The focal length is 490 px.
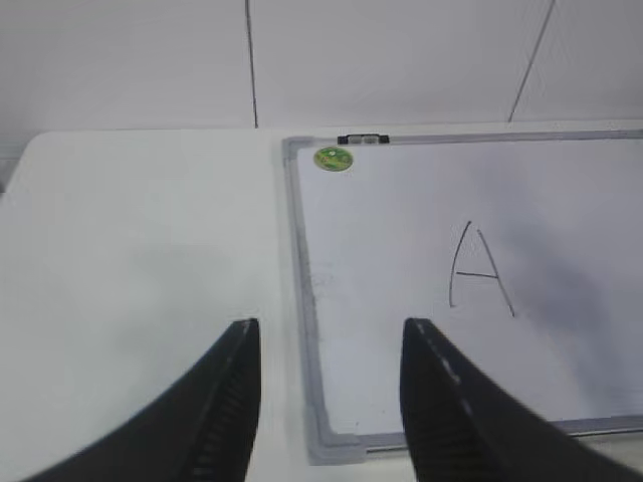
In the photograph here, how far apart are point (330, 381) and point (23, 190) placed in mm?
469

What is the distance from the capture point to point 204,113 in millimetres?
732

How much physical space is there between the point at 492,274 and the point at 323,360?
8.69 inches

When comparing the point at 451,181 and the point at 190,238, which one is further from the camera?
the point at 451,181

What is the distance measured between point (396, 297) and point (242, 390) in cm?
44.6

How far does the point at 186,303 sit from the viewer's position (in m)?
0.53

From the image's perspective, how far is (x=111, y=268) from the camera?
55.5cm

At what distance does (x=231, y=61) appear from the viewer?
67.7 cm

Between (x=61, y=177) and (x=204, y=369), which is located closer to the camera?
(x=204, y=369)

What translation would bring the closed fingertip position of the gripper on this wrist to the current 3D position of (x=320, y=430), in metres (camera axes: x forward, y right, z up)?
(0.310, -0.003, -0.142)

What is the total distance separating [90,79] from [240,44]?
0.690 ft

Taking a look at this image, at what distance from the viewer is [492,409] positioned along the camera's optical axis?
79mm

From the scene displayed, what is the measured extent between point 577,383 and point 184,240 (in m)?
0.44

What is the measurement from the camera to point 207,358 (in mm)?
95

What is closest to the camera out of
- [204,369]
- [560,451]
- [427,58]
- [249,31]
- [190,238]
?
[560,451]

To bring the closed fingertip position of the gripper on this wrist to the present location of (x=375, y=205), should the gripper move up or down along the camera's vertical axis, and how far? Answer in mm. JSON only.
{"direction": "up", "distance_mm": 61}

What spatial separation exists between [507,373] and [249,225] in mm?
331

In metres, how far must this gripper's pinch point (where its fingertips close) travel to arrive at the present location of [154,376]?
0.40

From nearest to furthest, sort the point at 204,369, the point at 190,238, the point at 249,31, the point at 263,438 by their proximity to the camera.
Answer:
the point at 204,369 → the point at 263,438 → the point at 190,238 → the point at 249,31

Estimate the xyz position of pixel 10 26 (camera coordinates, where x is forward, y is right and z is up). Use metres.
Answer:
(0.614, -0.384, 0.245)

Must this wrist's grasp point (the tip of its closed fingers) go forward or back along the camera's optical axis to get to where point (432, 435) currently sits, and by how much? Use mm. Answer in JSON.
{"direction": "back", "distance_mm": 26}

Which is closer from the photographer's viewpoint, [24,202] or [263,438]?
[263,438]

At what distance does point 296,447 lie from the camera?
1.392ft

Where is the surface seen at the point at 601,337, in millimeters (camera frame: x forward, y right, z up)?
(504, 283, -114)

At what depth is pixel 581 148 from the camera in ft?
2.42

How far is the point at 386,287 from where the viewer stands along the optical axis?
53.9cm

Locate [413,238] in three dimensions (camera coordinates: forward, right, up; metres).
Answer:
(0.593, 0.110, -0.016)
